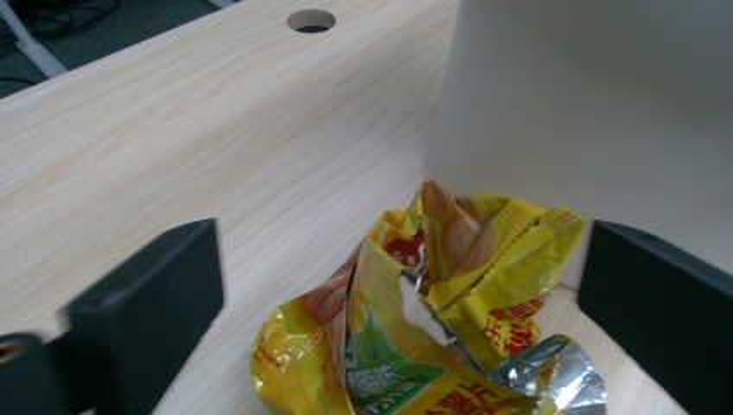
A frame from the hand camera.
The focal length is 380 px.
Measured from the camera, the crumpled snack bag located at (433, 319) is 4.1 inches away.
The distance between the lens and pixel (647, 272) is 2.6 inches.
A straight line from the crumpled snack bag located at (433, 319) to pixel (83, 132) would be 11.7 inches long.
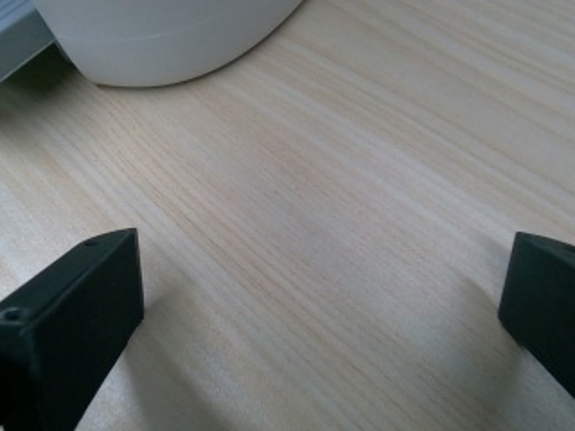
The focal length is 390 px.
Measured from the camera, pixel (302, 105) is 5.2 inches away.
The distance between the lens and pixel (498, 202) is 4.6 inches.
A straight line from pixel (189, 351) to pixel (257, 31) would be 4.2 inches long.
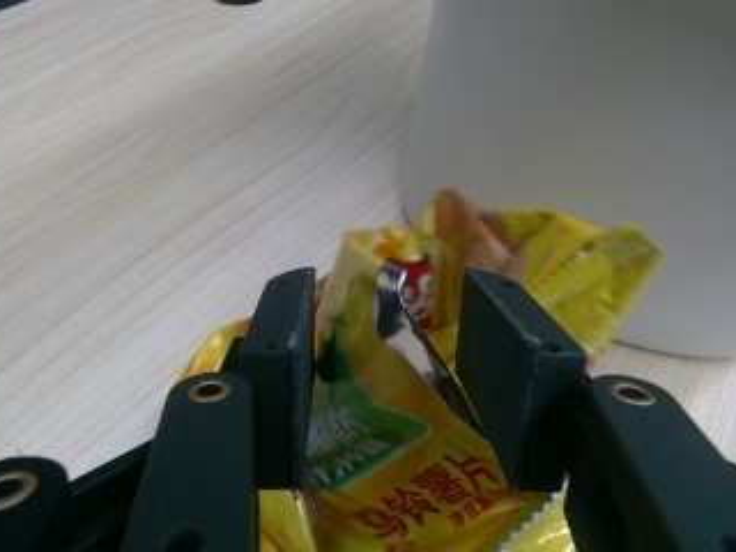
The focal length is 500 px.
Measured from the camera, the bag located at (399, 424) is 3.5 inches away.
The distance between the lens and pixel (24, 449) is 6.4 inches.
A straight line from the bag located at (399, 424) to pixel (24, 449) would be 5.7 inches long.
